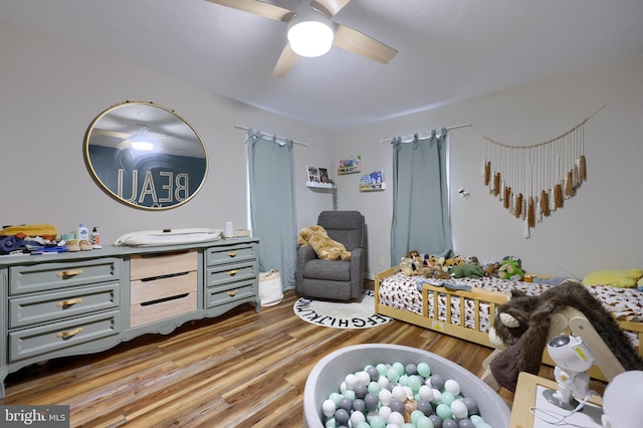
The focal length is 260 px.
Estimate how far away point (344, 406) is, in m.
1.262
